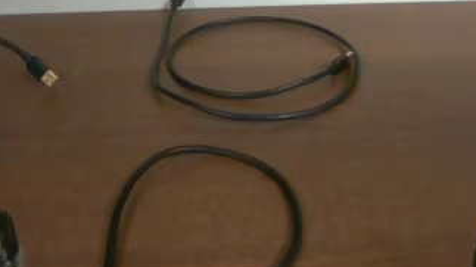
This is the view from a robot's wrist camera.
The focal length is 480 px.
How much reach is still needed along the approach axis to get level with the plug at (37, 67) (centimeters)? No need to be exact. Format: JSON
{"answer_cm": 35}
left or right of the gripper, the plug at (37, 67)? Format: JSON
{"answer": "left"}
